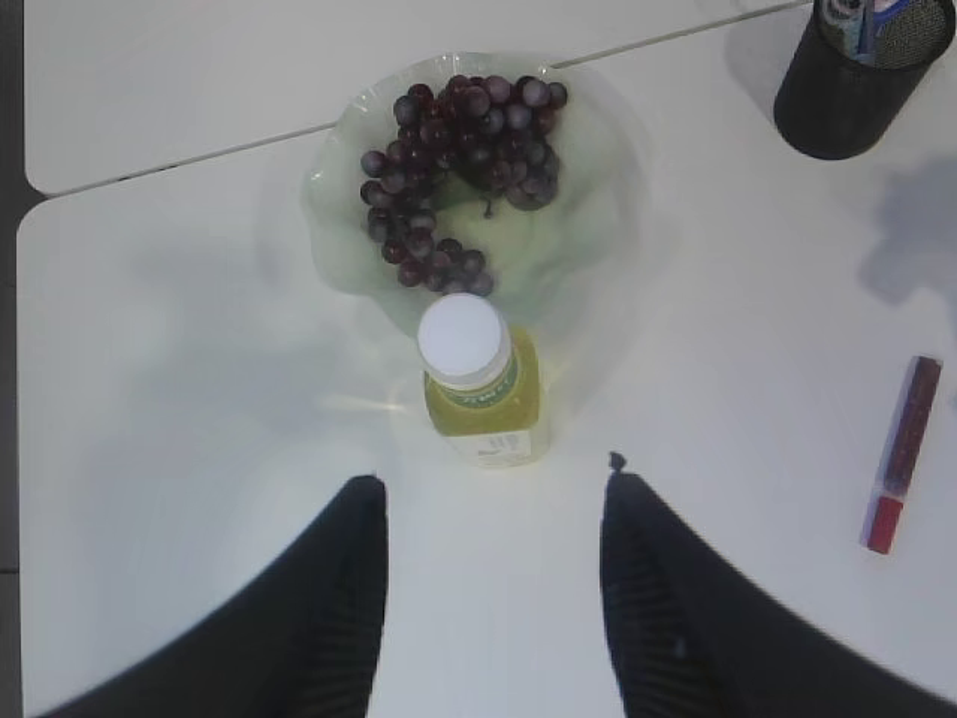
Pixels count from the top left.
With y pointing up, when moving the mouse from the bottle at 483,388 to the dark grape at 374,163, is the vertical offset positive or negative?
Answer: positive
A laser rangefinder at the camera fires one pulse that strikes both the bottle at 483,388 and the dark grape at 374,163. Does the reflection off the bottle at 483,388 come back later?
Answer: no
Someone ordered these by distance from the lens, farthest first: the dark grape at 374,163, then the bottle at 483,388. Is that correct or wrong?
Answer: correct
